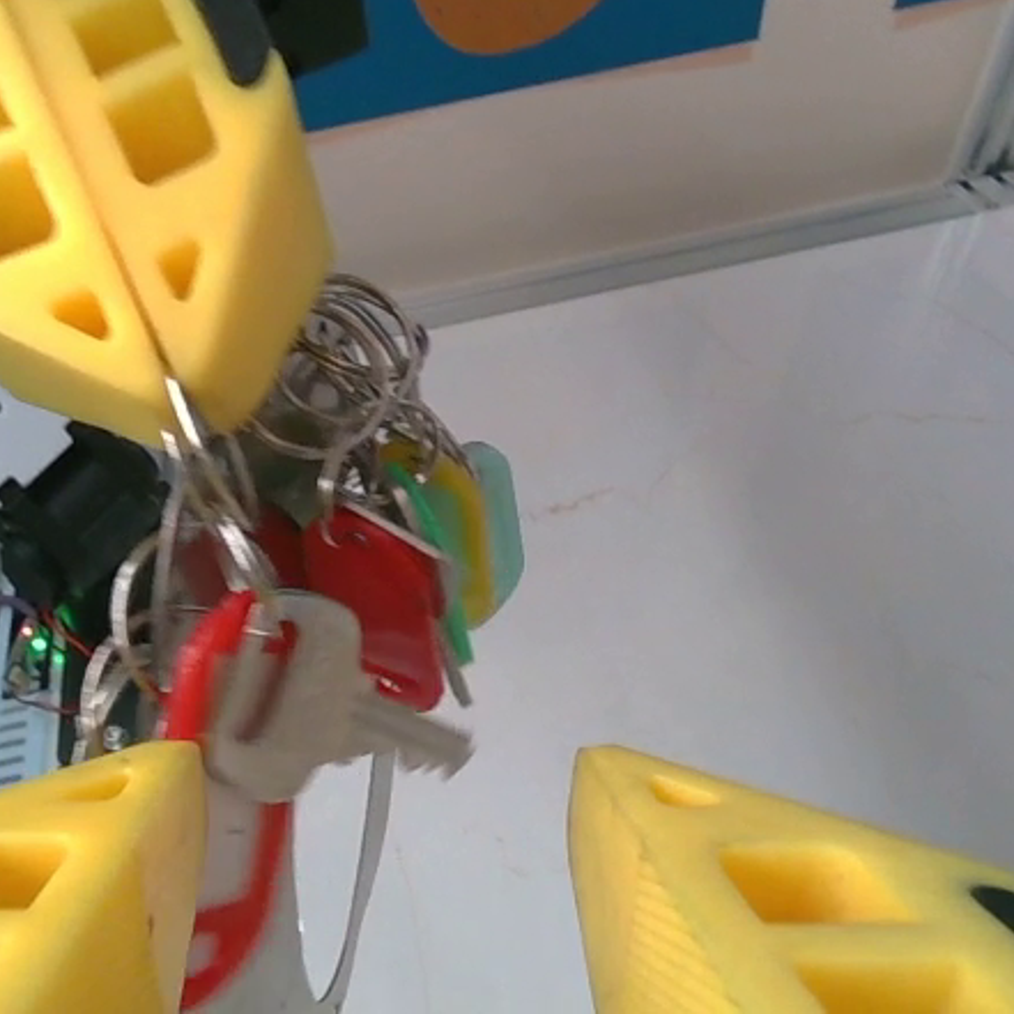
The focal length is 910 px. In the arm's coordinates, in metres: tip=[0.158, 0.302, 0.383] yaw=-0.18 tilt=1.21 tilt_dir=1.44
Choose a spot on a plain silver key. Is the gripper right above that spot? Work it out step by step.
Plain silver key: at (325, 709)
Spot straight below the gripper: below the image
Offset right in the image ≈ -0.009 m
Offset up in the image ≈ 0.014 m
Image right, in the arm's axes = (cos(yaw), sin(yaw)) = (cos(-0.18), sin(-0.18)) = (0.984, -0.179)
Image up, in the arm's axes = (-sin(yaw), cos(yaw)) = (0.179, 0.984)
Move = offset right * image right + offset up * image up = -0.009 * (0.984, -0.179) + 0.014 * (0.179, 0.984) = (-0.006, 0.015) m
Target = tip + move = (0.158, 0.302) + (-0.006, 0.015) = (0.152, 0.317) m
Length of the move = sqrt((-0.006)^2 + 0.015^2) = 0.016 m
Lined up (within 0.02 m)? 0.016 < 0.02, so yes
